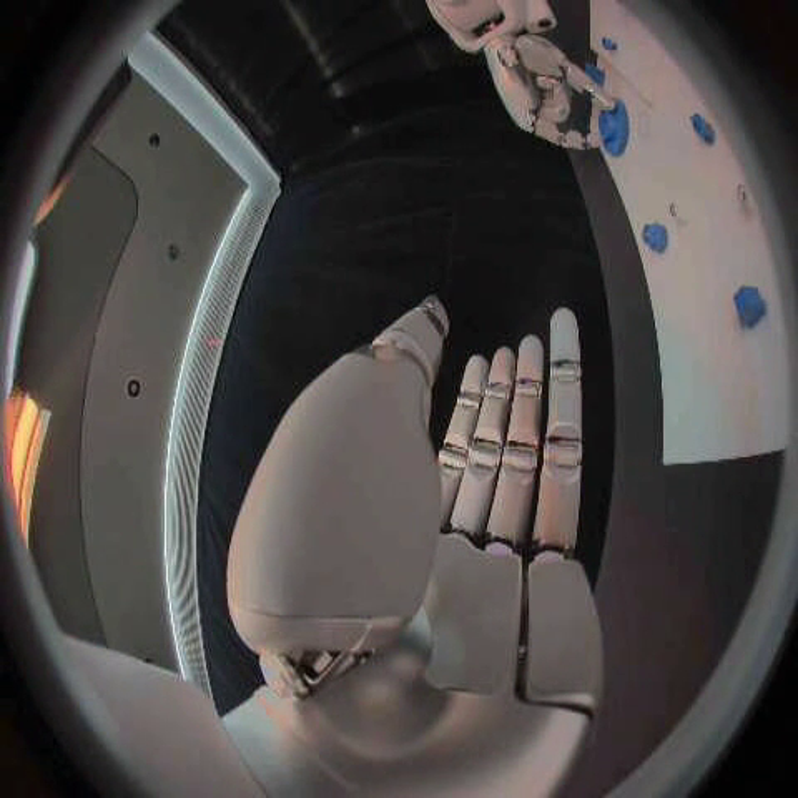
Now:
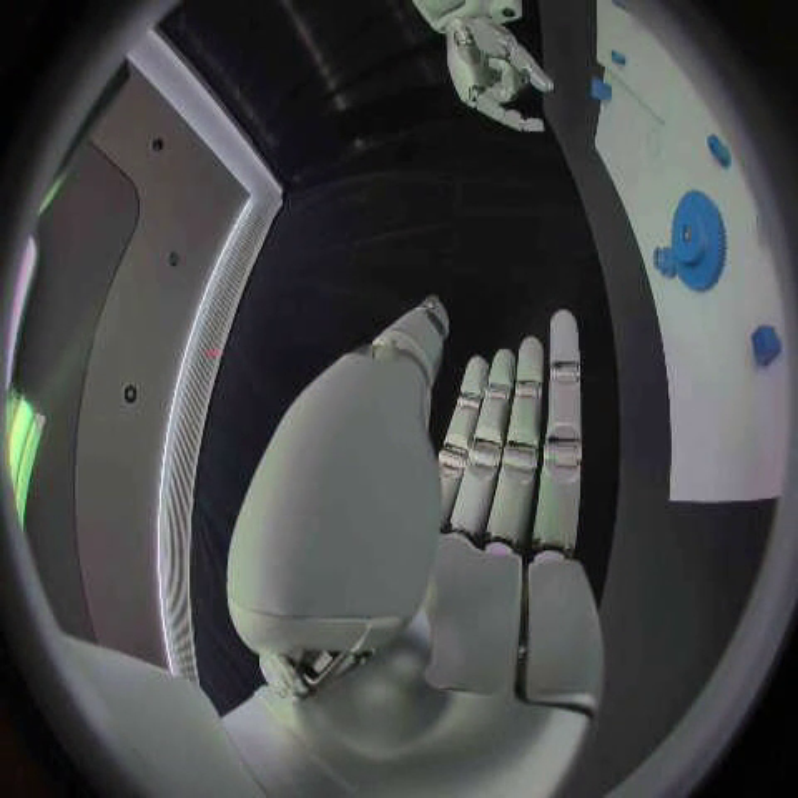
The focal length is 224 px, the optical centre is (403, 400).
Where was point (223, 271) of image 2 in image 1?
[222, 264]
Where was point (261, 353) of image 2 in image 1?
[263, 343]
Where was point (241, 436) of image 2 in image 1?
[245, 426]
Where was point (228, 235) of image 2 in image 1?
[226, 227]
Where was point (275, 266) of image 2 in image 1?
[274, 257]
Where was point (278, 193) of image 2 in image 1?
[276, 183]
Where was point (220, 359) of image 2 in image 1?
[221, 353]
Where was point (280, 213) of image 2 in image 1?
[278, 203]
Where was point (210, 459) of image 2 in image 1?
[213, 451]
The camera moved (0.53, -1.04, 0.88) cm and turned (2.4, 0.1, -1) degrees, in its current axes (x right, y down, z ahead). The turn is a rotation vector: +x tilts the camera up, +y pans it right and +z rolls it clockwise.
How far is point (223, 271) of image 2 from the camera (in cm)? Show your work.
In image 1: (222, 264)
Lens distortion: too large to triangulate
Depth ≈ 96.0 cm
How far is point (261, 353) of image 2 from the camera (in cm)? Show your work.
In image 1: (263, 343)
Lens distortion: too large to triangulate
Depth ≈ 85.1 cm
